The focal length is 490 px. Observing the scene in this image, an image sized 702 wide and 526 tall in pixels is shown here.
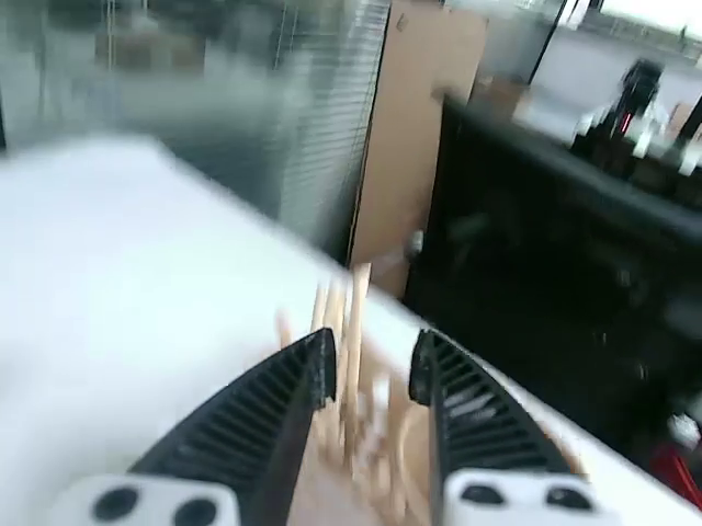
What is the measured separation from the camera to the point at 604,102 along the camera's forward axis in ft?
6.091

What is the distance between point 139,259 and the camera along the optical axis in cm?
50.4

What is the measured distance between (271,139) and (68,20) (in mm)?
455

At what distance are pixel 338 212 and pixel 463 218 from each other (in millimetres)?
654

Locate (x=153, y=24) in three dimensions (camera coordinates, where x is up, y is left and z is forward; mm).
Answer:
(361, 315, 748)

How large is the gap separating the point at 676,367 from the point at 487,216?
0.304 m

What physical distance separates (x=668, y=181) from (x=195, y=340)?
1.058 m

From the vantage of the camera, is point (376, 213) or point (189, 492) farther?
point (376, 213)

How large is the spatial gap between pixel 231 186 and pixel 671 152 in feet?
3.194

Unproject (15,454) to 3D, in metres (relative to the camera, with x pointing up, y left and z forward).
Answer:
(-0.123, 0.222, 0.316)

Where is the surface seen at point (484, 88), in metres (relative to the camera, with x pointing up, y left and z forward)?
(0.567, -0.396, 1.604)

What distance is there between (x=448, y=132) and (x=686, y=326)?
0.374m

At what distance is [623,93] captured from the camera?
1.059 metres

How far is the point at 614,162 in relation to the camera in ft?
3.715

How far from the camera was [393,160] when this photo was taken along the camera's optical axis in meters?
1.245

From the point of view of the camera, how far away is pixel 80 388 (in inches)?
14.45

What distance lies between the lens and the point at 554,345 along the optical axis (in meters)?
0.714

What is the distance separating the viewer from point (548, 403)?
0.756 m

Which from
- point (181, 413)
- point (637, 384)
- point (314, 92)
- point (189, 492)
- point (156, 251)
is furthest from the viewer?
point (314, 92)

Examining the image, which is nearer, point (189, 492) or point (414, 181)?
point (189, 492)

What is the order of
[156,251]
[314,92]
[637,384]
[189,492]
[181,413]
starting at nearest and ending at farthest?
[189,492] → [181,413] → [156,251] → [637,384] → [314,92]

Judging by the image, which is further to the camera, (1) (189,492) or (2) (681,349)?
(2) (681,349)

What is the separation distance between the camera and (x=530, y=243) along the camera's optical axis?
657 millimetres
